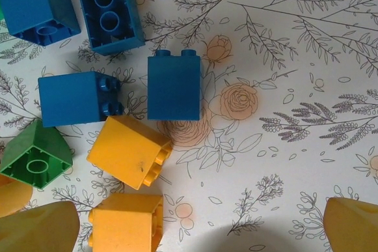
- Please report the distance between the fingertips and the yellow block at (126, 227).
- 3.4 in.
